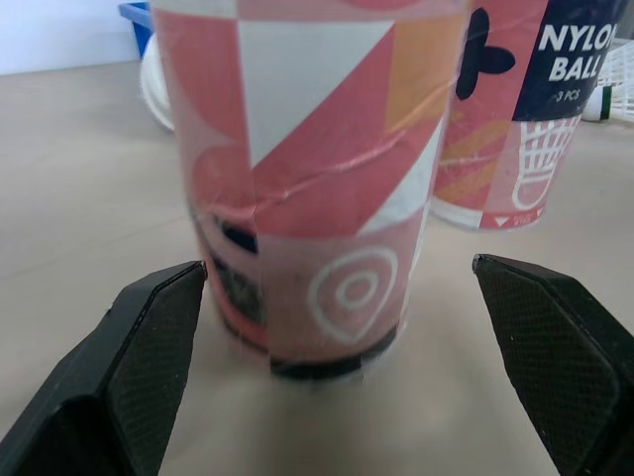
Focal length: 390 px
the point at (203, 59) range from camera ... 66 millimeters.
the pink tube @ (307, 178) depth from viewpoint ... 72 millimeters.
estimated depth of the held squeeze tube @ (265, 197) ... No held squeeze tube in view.
